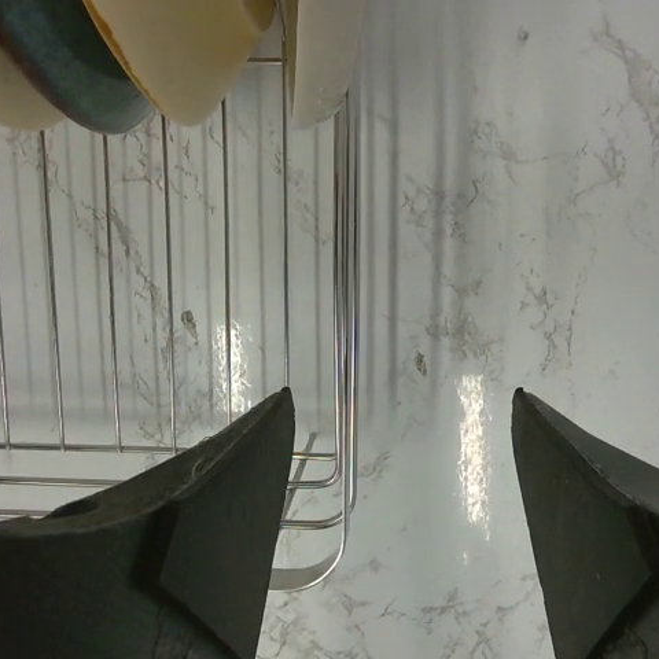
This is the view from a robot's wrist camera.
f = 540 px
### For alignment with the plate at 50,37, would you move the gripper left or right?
Left

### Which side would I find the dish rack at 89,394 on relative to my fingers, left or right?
Left

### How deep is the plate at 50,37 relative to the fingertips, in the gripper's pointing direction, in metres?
About 0.071 metres

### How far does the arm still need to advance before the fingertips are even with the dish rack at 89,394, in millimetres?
About 87 millimetres

